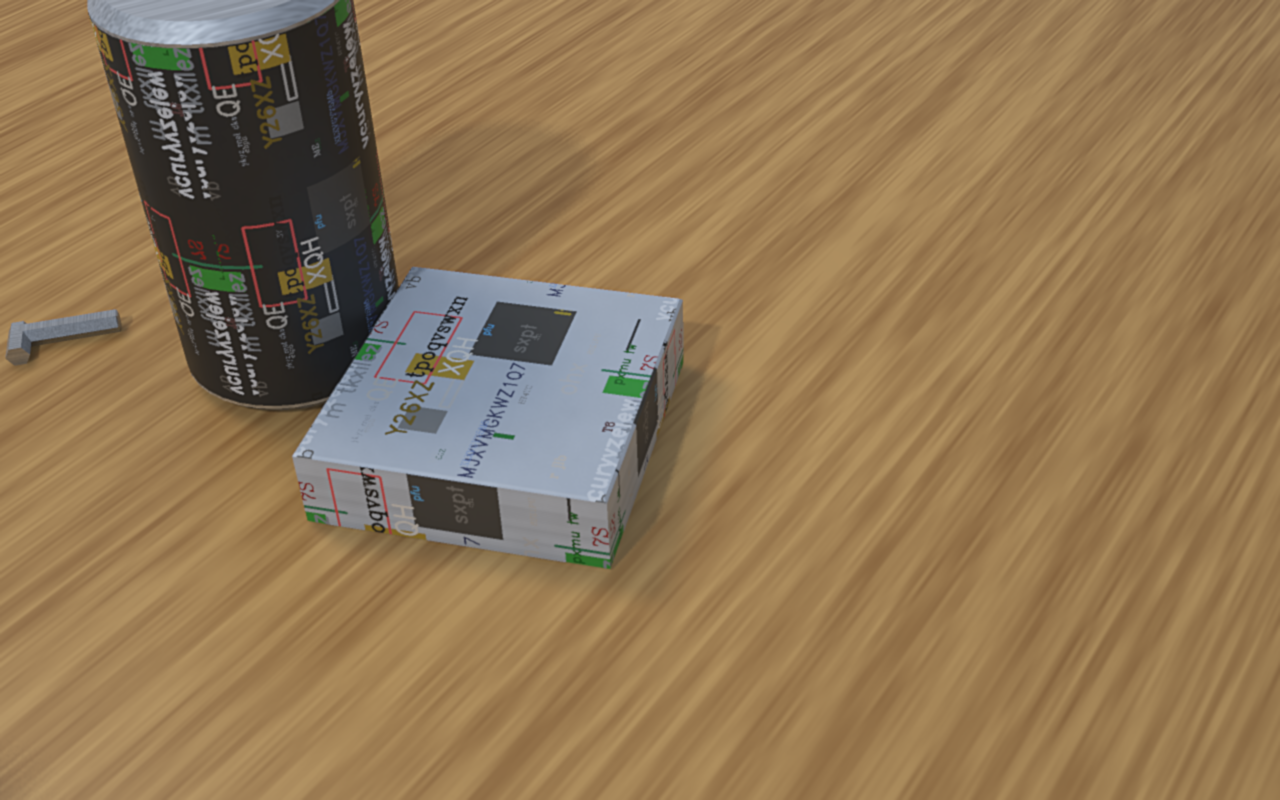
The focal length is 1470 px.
From where the camera stands, is the hex key at [58, 332] or the spot at [543, 521] closer?
the spot at [543, 521]
I'm trying to figure out if the spot at [769, 654] or the spot at [700, 160] is closer to the camera. Which?
the spot at [769, 654]
distance from camera to the box at [497, 416]?
388 millimetres
How far away does the spot at [271, 714] sit from the point where this was shot?
345 millimetres
Range to the spot at [338, 9]?
373 millimetres
